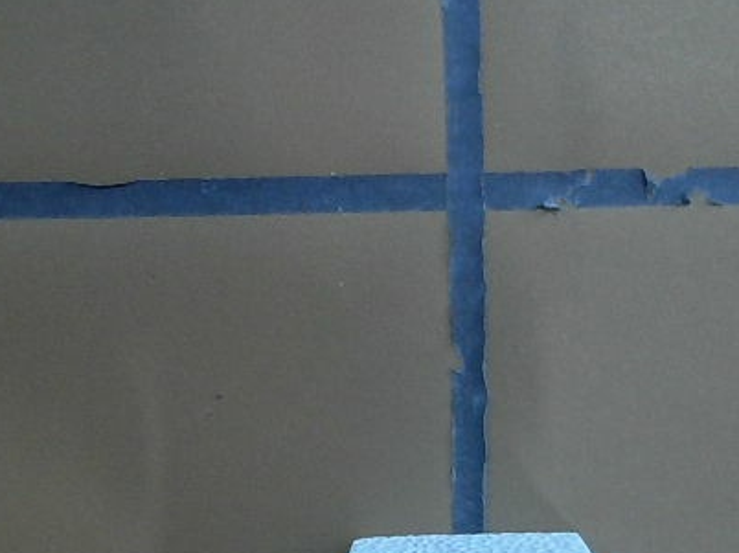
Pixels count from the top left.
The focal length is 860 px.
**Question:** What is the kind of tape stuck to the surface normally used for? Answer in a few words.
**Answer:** Marking or masking surfaces

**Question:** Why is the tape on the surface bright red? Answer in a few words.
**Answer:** It isn't red; it's blue.

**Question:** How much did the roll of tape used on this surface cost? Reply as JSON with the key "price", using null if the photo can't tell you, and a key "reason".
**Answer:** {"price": null, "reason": "The photo can't show what the tape cost."}

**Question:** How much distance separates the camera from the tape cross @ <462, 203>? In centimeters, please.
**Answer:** roughly 22.6 centimeters

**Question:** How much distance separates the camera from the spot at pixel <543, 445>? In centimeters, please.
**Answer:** roughly 22.3 centimeters

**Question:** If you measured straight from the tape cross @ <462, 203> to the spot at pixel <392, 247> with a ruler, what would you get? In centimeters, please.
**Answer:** roughly 2.2 centimeters

